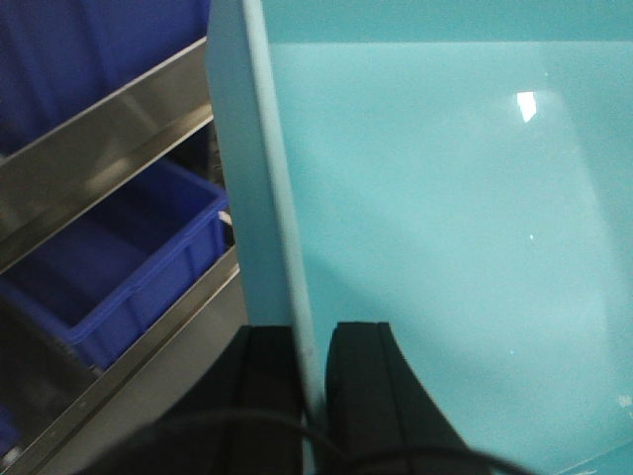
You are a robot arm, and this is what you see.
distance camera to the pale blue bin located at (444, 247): 8.8 inches
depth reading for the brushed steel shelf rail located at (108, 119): 17.9 inches
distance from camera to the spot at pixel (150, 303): 35.5 inches
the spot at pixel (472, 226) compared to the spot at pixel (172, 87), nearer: the spot at pixel (472, 226)
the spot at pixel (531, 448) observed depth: 8.7 inches
